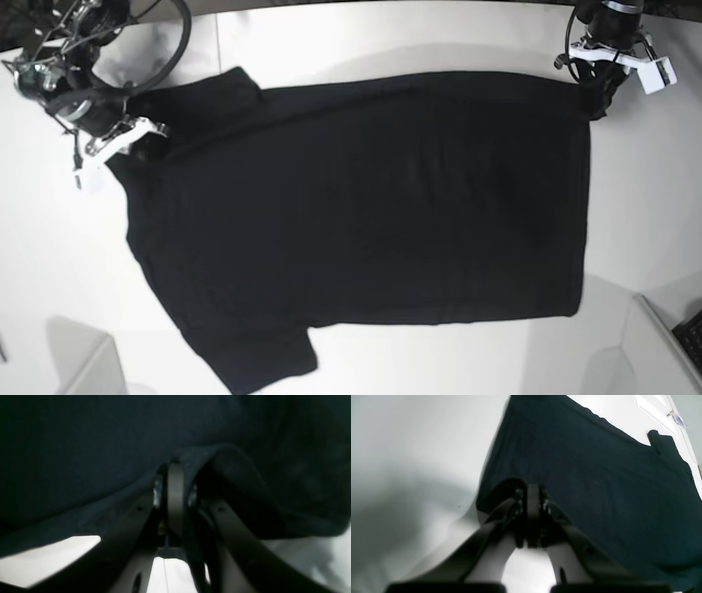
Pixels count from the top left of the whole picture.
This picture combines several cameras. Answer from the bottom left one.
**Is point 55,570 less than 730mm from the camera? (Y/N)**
Y

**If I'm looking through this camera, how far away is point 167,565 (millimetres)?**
The camera is 222mm from point 167,565.

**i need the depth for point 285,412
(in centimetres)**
The camera is 13.8cm from point 285,412.

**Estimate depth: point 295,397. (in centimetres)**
Close to 13.4cm.

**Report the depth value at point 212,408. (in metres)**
Looks like 0.158m.

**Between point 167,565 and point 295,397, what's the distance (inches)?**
That's roughly 7.8in.

